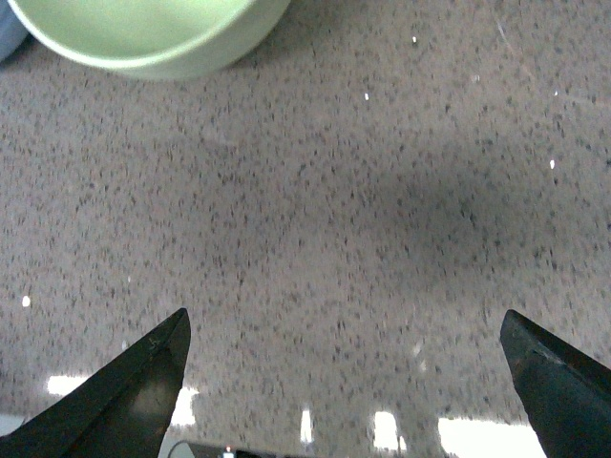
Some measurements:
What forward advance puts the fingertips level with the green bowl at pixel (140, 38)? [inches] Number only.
5.5

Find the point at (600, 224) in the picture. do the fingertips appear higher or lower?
lower

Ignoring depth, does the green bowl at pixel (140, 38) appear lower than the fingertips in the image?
no

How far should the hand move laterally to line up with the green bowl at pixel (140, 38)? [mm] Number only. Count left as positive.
+93

